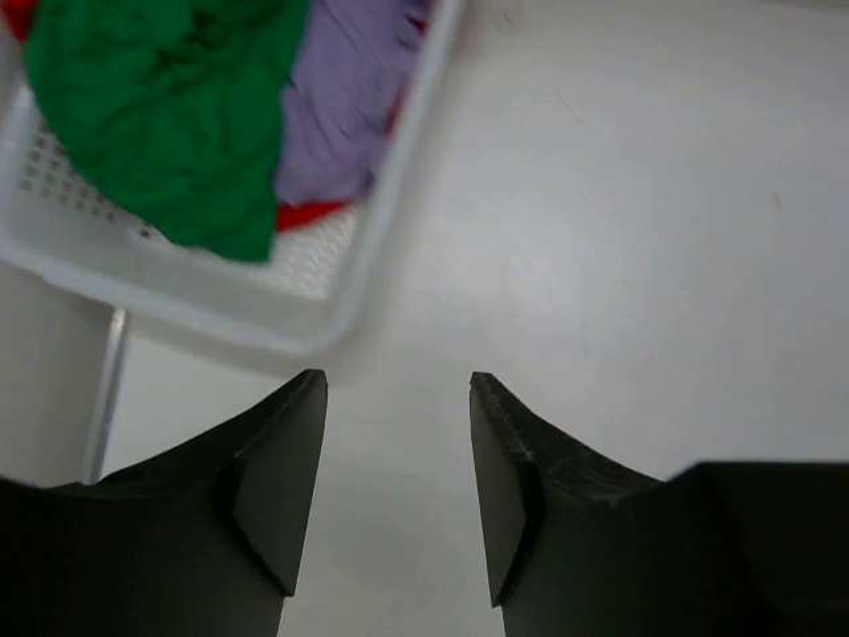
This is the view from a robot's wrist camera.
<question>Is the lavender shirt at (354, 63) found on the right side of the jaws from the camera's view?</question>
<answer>no</answer>
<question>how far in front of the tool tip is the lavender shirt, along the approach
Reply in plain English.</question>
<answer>Looks like 342 millimetres.</answer>
